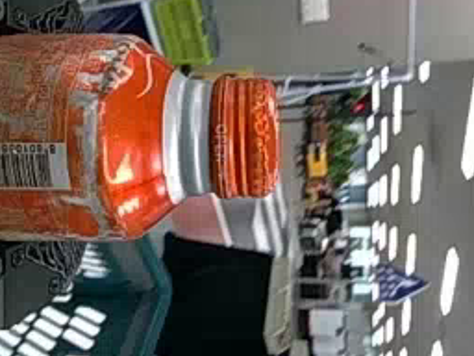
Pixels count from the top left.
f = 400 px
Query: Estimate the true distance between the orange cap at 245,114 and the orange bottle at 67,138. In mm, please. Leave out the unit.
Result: 52
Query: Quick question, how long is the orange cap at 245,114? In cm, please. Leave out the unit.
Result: 3.7
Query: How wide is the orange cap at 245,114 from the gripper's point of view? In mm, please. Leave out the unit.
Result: 22
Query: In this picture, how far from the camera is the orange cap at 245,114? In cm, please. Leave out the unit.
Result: 12.5
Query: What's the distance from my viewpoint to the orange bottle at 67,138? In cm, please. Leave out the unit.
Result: 10.9
